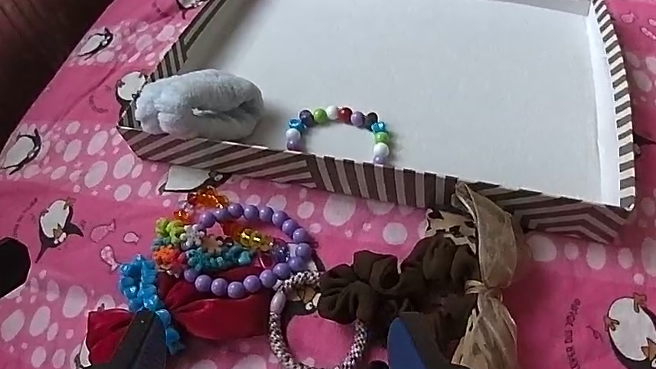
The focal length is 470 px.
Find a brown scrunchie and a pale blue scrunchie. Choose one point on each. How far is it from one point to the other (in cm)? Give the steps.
Brown scrunchie: at (369, 289), depth ~ 21.4 cm
Pale blue scrunchie: at (198, 103), depth ~ 28.2 cm
Offset across the image ~ 13.5 cm
Depth offset = 28.2 - 21.4 = 6.8 cm
Straight-line distance = sqrt(offset across the image**2 + depth offset**2) = sqrt(13.5**2 + 6.8**2) = 15.1 cm
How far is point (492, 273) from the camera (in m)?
0.20
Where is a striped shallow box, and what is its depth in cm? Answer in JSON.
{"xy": [556, 213], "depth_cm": 21.0}
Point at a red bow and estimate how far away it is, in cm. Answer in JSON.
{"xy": [207, 317], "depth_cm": 23.9}
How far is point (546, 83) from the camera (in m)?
0.28
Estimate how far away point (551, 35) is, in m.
0.31
